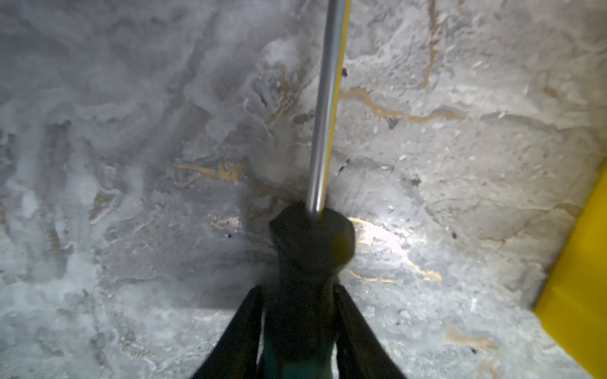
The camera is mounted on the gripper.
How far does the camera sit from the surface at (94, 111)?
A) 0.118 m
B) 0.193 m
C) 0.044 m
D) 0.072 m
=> D) 0.072 m
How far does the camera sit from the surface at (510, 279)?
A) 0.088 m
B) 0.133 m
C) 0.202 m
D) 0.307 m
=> A) 0.088 m
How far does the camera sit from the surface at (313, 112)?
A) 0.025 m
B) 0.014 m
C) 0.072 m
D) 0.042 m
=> C) 0.072 m
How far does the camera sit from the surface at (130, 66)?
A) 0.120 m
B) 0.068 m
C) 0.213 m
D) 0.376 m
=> B) 0.068 m
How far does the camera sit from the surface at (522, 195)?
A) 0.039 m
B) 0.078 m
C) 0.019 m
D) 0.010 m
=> B) 0.078 m
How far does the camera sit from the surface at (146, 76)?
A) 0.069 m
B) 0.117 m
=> A) 0.069 m
